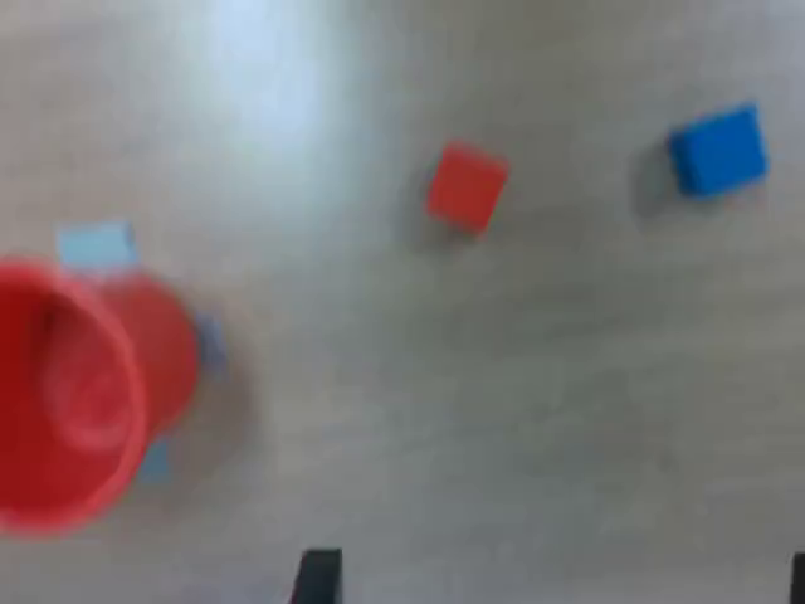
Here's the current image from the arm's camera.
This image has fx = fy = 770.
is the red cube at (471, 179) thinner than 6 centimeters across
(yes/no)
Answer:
yes
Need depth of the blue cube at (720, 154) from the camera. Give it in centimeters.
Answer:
Approximately 28.1 centimeters.
